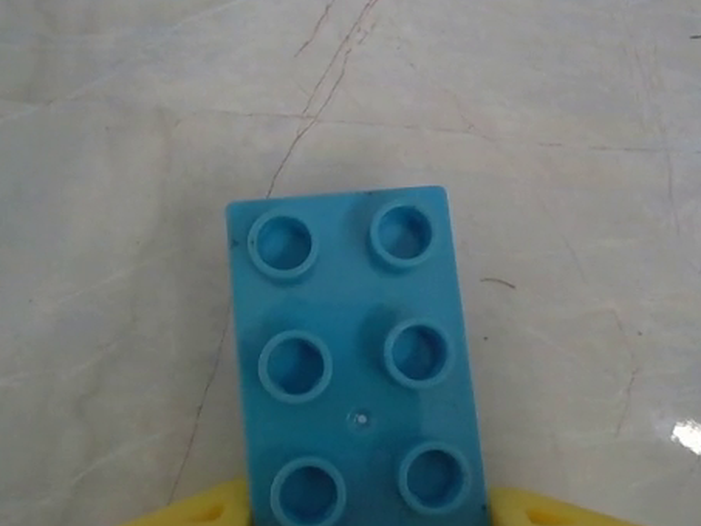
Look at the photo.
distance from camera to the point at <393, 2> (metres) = 0.12
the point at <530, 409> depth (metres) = 0.10
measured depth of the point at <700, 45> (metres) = 0.12
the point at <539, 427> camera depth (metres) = 0.10
